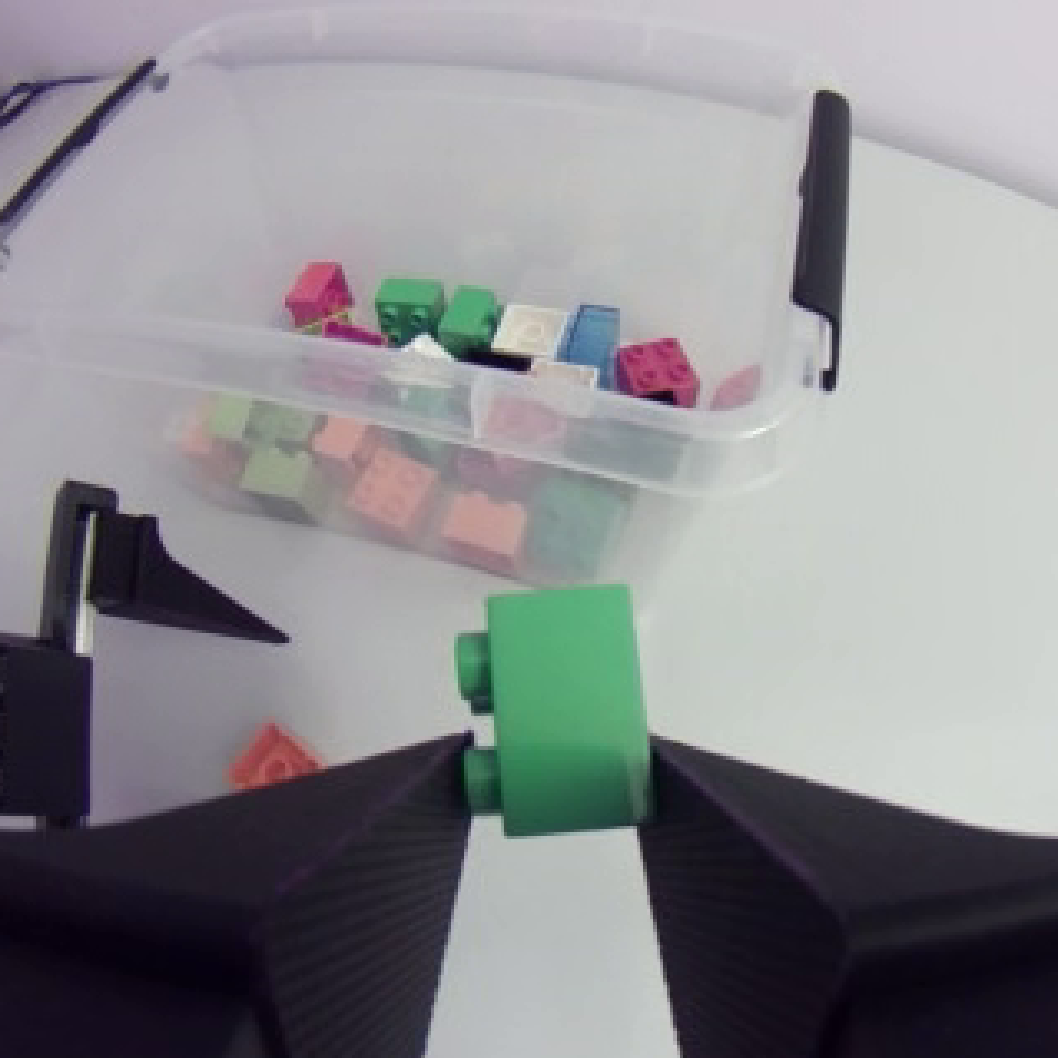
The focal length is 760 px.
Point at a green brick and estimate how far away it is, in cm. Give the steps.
Location: (565, 711)
Edge pixels: (543, 592), (562, 834)
Span in pixels = √((562 - 543)² + (834 - 592)²) = 243 px
Real span ≈ 3.3 cm
Distance from the camera = focal length · real span / span in pixels = 760 · 3.3 / 243 = 10.3 cm
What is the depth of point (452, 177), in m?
0.31
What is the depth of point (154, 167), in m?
0.26
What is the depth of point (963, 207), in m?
0.43
